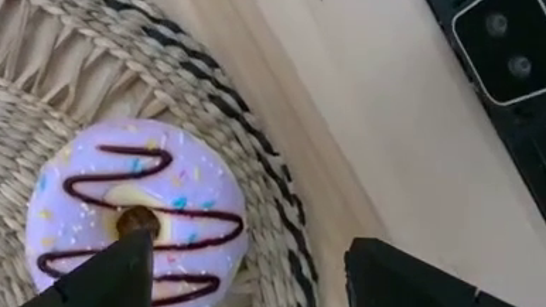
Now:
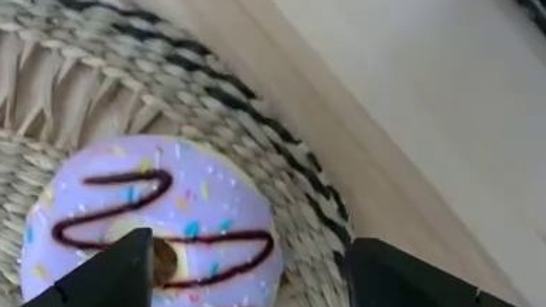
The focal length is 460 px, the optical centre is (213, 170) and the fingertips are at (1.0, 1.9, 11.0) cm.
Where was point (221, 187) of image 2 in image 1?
[210, 174]
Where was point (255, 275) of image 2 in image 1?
[223, 249]
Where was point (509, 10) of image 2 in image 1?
[460, 82]
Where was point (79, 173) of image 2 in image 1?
[96, 140]
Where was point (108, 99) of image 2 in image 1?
[125, 88]
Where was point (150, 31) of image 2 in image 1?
[172, 39]
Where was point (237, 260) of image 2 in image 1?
[212, 235]
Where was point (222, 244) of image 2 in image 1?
[203, 219]
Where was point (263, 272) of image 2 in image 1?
[230, 249]
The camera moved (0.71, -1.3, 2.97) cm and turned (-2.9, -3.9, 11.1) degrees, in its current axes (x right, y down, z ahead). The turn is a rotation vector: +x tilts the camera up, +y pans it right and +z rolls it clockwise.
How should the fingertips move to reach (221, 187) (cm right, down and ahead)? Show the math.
In image 1: (210, 174)
Lens distortion: small
With the camera's turn undone = (210, 174) rotated by (2.9, 3.9, -11.1) degrees = (240, 148)
Disparity in y = 148 - 187 = -39 px
Pixels from centre = 148 - 170 = -22 px
Depth = (focal length * move down - pixels from centre * move ahead) / disparity = (460 * (-1.3) - (-22) * 2.97) / (-39) = (-598 - (-65.34)) / (-39) = -532.66 / (-39) = 13.7 cm
Right of the camera = (x - centre x) * depth / focal length = (221 - 213) * 13.7 / 460 = 0.2 cm
Down from the camera = (y - centre y) * depth / focal length = (187 - 170) * 13.7 / 460 = 0.5 cm
From the fingertips = (right, down, depth) - fingertips = (0.2, 0.5, 13.7) - (1.0, 1.9, 11.0) = (-0.8, -1.4, 2.7) cm
Is that point where the fingertips would close? no
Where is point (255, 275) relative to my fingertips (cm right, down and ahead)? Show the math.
In image 1: (223, 249)
Lens distortion: small
With the camera's turn undone = (223, 249) rotated by (2.9, 3.9, -11.1) degrees = (267, 219)
Disparity in y = 219 - 275 = -56 px
Pixels from centre = 219 - 170 = 49 px
Depth = (focal length * move down - pixels from centre * move ahead) / disparity = (460 * (-1.3) - 49 * 2.97) / (-56) = (-598 - 145.53) / (-56) = -743.53 / (-56) = 13.3 cm
Right of the camera = (x - centre x) * depth / focal length = (255 - 213) * 13.3 / 460 = 1.2 cm
Down from the camera = (y - centre y) * depth / focal length = (275 - 170) * 13.3 / 460 = 3.0 cm
From the fingertips = (right, down, depth) - fingertips = (1.2, 3.0, 13.3) - (1.0, 1.9, 11.0) = (0.2, 1.1, 2.3) cm
Is that point where the fingertips would close? no
